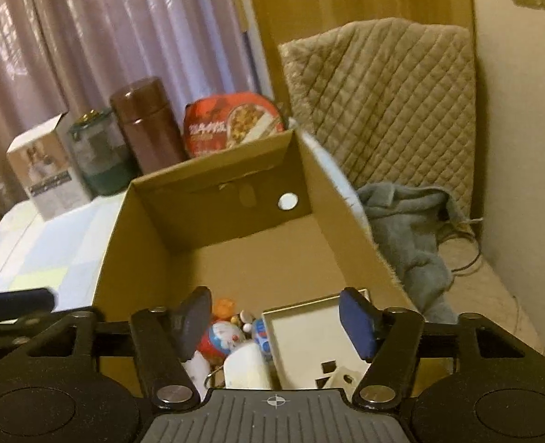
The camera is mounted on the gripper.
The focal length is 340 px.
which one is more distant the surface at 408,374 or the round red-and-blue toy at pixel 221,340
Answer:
The round red-and-blue toy at pixel 221,340
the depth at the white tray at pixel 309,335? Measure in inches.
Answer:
10.9 in
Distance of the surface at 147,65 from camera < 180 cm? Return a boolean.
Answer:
True
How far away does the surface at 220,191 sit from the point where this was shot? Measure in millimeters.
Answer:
425 mm
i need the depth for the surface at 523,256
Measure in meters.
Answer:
0.680 m
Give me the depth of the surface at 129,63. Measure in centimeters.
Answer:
132.4 cm
